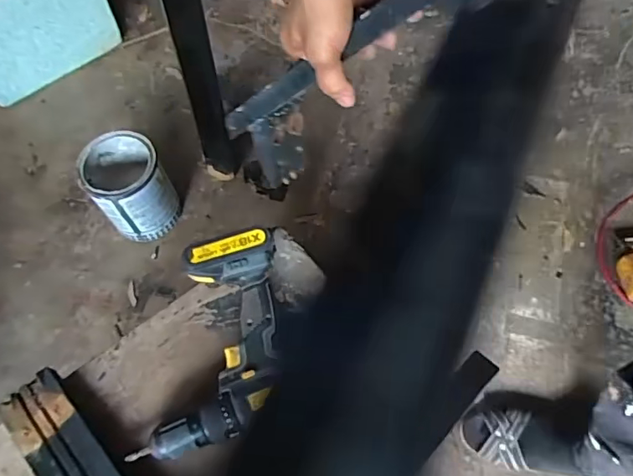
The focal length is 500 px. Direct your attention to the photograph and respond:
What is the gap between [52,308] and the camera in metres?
1.11

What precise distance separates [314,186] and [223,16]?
0.66 metres

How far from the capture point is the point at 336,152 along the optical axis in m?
1.25

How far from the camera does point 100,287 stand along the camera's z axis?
44.15 inches

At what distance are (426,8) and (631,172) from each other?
1.06 m

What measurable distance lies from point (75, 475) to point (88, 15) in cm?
122.5

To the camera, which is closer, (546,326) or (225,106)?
(546,326)

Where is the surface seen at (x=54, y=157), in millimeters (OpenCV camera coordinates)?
(-672, -208, 1281)

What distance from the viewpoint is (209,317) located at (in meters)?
0.62

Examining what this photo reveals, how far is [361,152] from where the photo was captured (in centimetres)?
126.4

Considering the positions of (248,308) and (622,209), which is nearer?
(248,308)

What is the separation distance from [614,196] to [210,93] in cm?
95.5

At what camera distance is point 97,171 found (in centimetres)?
111.7

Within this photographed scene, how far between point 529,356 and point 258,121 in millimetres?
791

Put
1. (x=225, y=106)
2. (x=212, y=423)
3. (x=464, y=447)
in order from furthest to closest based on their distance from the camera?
(x=225, y=106), (x=464, y=447), (x=212, y=423)

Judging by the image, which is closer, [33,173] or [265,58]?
[33,173]

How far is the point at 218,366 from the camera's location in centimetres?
59.1

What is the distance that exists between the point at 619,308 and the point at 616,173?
346 mm

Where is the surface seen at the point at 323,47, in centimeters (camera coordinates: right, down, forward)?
(0.6, -14.8, 38.7)

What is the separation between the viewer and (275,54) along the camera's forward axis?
56.22 inches

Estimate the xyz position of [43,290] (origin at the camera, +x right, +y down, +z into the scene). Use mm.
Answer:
(-615, 118, 1126)

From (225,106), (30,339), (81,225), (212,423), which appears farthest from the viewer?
(225,106)

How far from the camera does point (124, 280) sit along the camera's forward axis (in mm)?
1123
